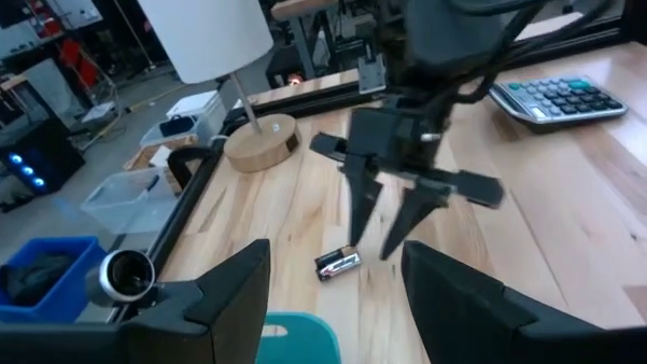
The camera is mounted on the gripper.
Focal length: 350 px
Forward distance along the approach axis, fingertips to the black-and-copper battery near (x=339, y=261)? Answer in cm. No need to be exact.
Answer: 23 cm
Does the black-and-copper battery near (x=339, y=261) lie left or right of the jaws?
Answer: right
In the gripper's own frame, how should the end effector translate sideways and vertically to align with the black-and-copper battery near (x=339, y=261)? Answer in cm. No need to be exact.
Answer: right by 3 cm, down by 14 cm
